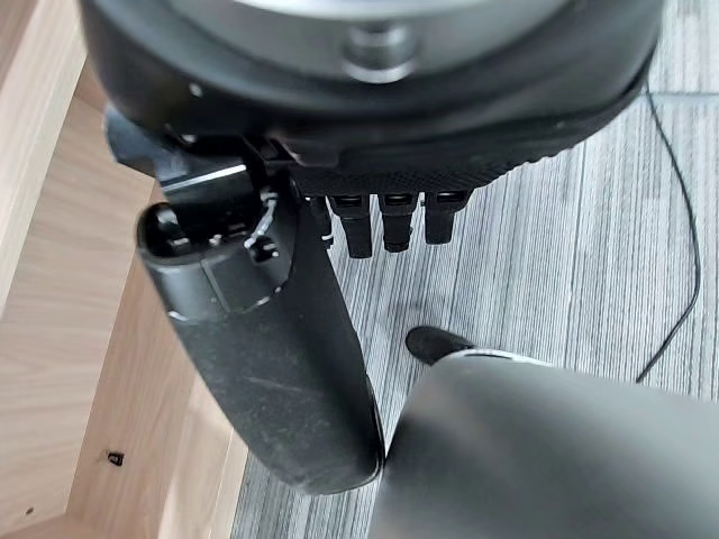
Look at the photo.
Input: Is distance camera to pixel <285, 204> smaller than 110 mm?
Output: Yes
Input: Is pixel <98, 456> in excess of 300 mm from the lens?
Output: Yes
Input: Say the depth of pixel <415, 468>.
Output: ~87 mm
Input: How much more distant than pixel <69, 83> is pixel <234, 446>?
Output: ~272 mm
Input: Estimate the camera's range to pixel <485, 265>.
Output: ~563 mm
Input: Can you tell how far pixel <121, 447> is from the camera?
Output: ~606 mm
